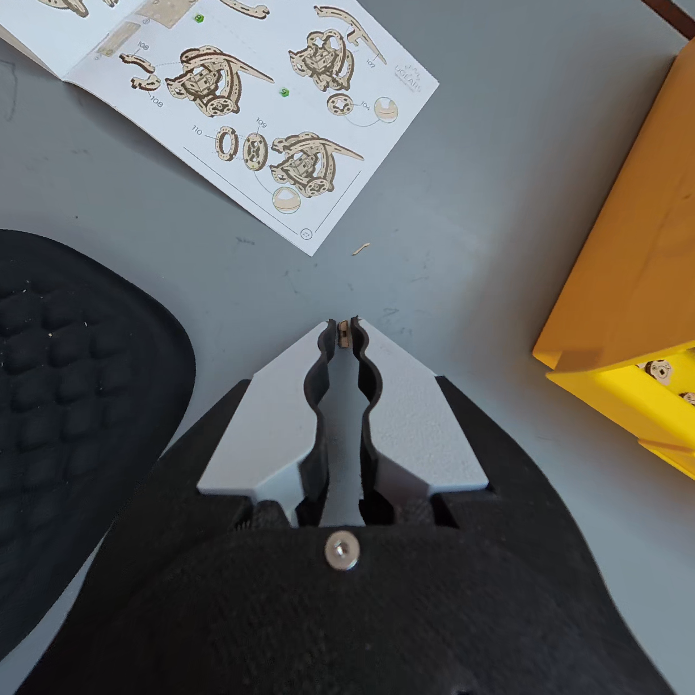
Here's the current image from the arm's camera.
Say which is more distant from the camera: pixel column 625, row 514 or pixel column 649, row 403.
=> Pixel column 625, row 514.
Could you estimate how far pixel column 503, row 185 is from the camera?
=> About 18.2cm.
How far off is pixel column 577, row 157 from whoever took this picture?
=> About 19.3cm.
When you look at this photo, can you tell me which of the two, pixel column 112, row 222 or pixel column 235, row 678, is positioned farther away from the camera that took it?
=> Pixel column 112, row 222.
